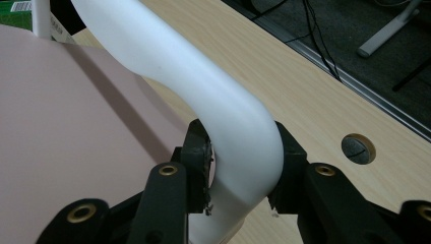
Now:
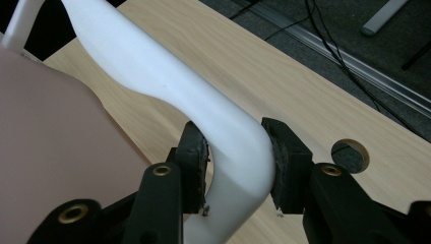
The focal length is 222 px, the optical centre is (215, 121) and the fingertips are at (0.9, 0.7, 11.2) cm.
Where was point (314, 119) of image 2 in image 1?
[326, 114]
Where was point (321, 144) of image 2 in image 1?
[333, 137]
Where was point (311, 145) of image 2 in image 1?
[323, 138]
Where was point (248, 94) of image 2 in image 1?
[265, 87]
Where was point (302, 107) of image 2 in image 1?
[315, 102]
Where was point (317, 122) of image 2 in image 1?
[329, 117]
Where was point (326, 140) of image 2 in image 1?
[337, 134]
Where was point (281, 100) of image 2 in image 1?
[295, 95]
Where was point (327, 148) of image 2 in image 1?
[338, 141]
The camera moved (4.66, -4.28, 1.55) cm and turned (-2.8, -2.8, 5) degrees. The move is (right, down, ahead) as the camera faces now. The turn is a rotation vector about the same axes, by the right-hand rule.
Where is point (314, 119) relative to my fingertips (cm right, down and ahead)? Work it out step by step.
In image 1: (326, 114)
Lens distortion: small
Without the rotation = (326, 114) rotated by (2.8, 2.8, -5) degrees = (339, 92)
Disparity in y = 92 - 119 = -27 px
Pixels from centre = 92 - 121 = -29 px
Depth = (focal length · move down - pixels from centre · move ahead) / disparity = (222 · (-4.28) - (-29) · 1.55) / (-27) = (-950.16 - (-44.95)) / (-27) = -905.21 / (-27) = 33.5 cm
Right of the camera ≈ 15.1 cm
Down from the camera ≈ -0.3 cm
Offset = (right, down, depth) - fingertips = (15.1, -0.3, 33.5) - (0.9, 0.7, 11.2) = (14.2, -1.0, 22.3) cm
If I closed now, would that point be between the fingertips? no
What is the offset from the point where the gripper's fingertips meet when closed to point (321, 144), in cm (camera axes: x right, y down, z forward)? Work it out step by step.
In image 1: (333, 137)
Lens distortion: small
Without the rotation = (333, 137) rotated by (2.8, 2.8, -5) degrees = (348, 115)
Disparity in y = 115 - 144 = -29 px
Pixels from centre = 115 - 121 = -6 px
Depth = (focal length · move down - pixels from centre · move ahead) / disparity = (222 · (-4.28) - (-6) · 1.55) / (-29) = (-950.16 - (-9.3)) / (-29) = -940.86 / (-29) = 32.4 cm
Right of the camera ≈ 15.7 cm
Down from the camera ≈ 3.4 cm
Offset = (right, down, depth) - fingertips = (15.7, 3.4, 32.4) - (0.9, 0.7, 11.2) = (14.8, 2.7, 21.2) cm
If I closed now, would that point be between the fingertips? no
